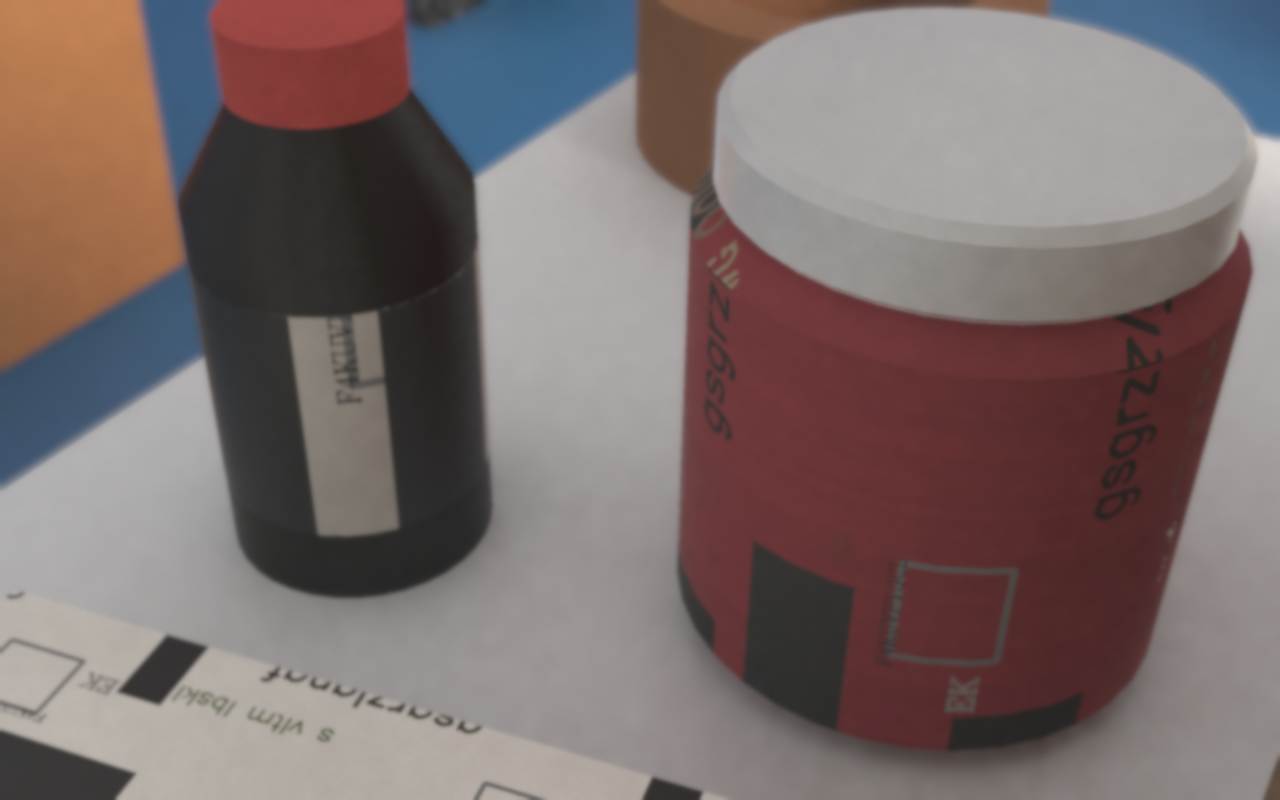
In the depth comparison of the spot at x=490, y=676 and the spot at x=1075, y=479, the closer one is the spot at x=1075, y=479.
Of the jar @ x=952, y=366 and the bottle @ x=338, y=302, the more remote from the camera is the bottle.
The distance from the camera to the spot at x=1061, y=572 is 230 mm.
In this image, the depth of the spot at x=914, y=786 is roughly 251 mm.
